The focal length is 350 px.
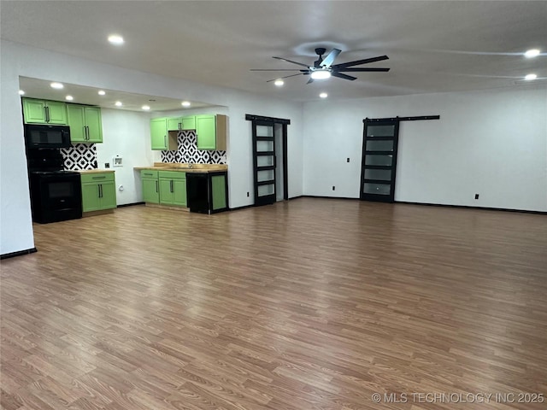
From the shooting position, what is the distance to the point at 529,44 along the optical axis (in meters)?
4.25

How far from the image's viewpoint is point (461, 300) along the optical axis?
10.3 feet

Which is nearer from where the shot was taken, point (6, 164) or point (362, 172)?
point (6, 164)

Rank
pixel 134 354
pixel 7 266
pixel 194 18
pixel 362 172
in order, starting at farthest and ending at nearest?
1. pixel 362 172
2. pixel 7 266
3. pixel 194 18
4. pixel 134 354

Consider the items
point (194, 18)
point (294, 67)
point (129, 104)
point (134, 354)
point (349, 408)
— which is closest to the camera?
point (349, 408)

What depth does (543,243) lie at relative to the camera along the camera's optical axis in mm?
5023

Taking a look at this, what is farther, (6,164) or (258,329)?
(6,164)

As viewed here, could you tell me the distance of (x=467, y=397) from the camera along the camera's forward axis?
1.90m

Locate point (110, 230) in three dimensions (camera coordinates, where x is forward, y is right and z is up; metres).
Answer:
(5.93, -2.78, -0.43)

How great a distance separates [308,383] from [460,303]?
69.9 inches

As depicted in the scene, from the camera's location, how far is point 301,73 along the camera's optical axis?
563cm

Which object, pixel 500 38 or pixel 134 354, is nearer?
pixel 134 354

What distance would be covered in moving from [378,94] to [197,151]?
14.8 ft

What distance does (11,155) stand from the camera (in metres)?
4.25

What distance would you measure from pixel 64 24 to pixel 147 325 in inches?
125

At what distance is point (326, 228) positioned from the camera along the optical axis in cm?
602

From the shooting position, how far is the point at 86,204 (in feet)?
22.9

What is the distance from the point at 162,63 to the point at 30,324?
3.93m

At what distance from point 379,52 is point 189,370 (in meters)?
4.35

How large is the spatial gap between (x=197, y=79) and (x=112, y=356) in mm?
5264

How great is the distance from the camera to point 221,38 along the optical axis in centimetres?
401

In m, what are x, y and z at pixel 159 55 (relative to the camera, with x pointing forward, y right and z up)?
(4.75, -1.56, 2.04)

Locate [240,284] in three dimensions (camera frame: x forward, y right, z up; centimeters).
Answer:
(351, -33, -81)
